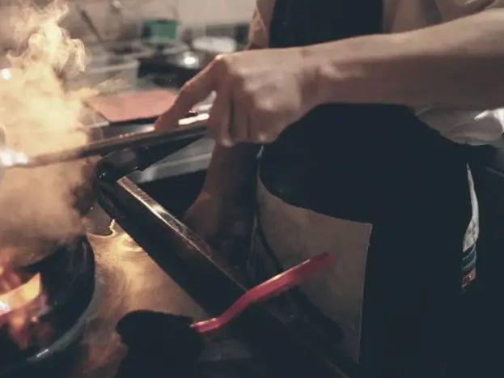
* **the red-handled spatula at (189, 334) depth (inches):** 40
